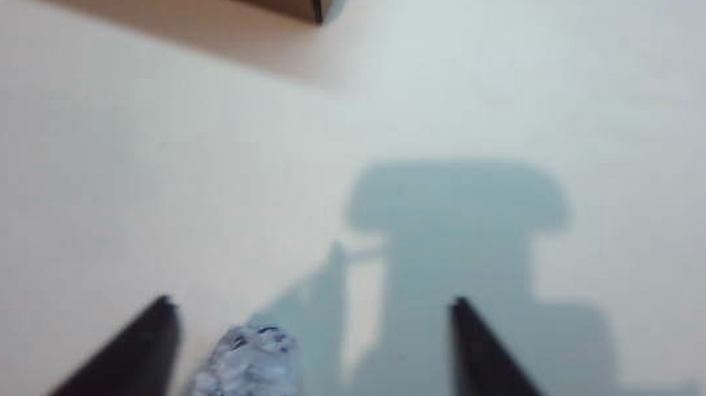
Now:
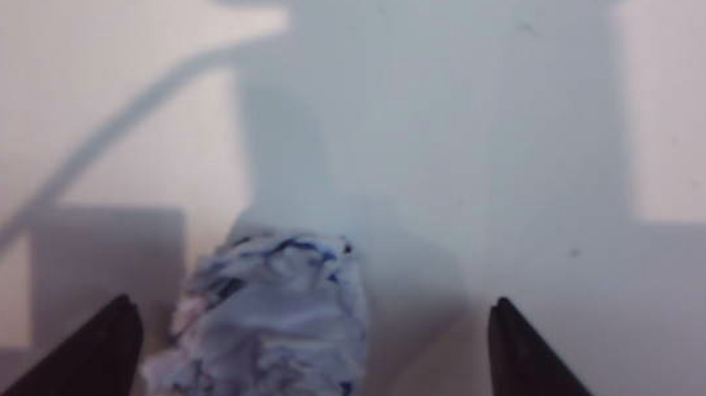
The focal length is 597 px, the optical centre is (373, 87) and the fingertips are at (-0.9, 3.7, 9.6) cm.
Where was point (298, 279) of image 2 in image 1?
[269, 344]
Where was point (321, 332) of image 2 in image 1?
[276, 370]
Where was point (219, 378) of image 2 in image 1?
[227, 390]
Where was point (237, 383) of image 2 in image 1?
[235, 392]
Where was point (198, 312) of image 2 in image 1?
[224, 355]
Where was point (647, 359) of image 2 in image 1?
out of view
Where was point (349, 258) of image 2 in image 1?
[293, 340]
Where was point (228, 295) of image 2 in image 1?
[239, 346]
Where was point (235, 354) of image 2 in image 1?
[237, 377]
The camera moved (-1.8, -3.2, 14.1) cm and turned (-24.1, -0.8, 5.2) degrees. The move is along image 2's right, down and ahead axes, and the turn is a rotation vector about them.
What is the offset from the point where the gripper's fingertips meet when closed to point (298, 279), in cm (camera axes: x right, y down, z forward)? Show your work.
In image 1: (269, 344)
Lens distortion: small
Without the rotation = (269, 344) rotated by (24.1, 0.8, -5.2) degrees = (297, 86)
Shift in y = 86 − 279 = -193 px
Pixels from centre = 86 − 87 = -1 px
Depth = (focal length × move down − pixels from centre × move ahead) / shift = (597 × (-3.2) − (-1) × 14.1) / (-193) = (-1910.4 − (-14.1)) / (-193) = -1896.3 / (-193) = 9.8 cm
Right of the camera = (x − centre x) × depth / focal length = (298 − 373) × 9.8 / 597 = -1.2 cm
Down from the camera = (y − centre y) × depth / focal length = (279 − 87) × 9.8 / 597 = 3.2 cm
From the fingertips = (right, down, depth) − fingertips = (-1.2, 3.2, 9.8) − (-0.9, 3.7, 9.6) = (-0.3, -0.5, 0.2) cm
Is that point where the fingertips would close? maybe
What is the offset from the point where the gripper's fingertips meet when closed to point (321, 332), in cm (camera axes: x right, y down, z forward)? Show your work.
In image 1: (276, 370)
Lens distortion: small
Without the rotation = (276, 370) rotated by (24.1, 0.8, -5.2) degrees = (306, 106)
Shift in y = 106 − 332 = -226 px
Pixels from centre = 106 − 87 = 19 px
Depth = (focal length × move down − pixels from centre × move ahead) / shift = (597 × (-3.2) − 19 × 14.1) / (-226) = (-1910.4 − 267.9) / (-226) = -2178.3 / (-226) = 9.6 cm
Right of the camera = (x − centre x) × depth / focal length = (321 − 373) × 9.6 / 597 = -0.8 cm
Down from the camera = (y − centre y) × depth / focal length = (332 − 87) × 9.6 / 597 = 3.9 cm
From the fingertips = (right, down, depth) − fingertips = (-0.8, 3.9, 9.6) − (-0.9, 3.7, 9.6) = (0.1, 0.2, 0.0) cm
Is that point where the fingertips would close? yes
